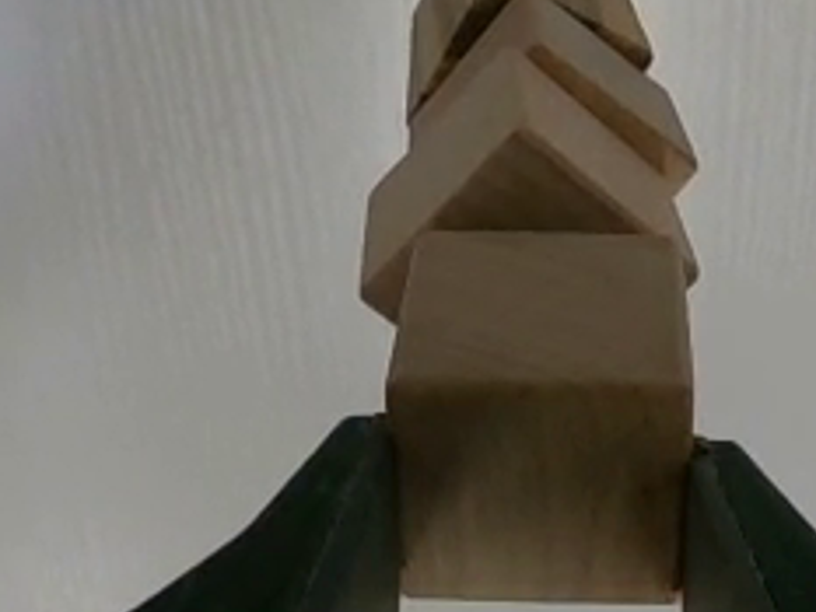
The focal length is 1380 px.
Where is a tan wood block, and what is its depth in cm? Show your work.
Location: (544, 365)
Opposite edges: (539, 236), (539, 599)
Size in pixels = 599 − 236 = 363 px
True size ≈ 3.9 cm
Distance = focal length × true size / size in pixels = 1380 × 3.9 / 363 = 14.8 cm
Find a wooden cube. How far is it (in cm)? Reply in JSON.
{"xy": [534, 26], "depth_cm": 19.2}
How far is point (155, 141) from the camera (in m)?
0.340
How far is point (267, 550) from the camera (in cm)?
10.5
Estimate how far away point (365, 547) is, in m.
0.113
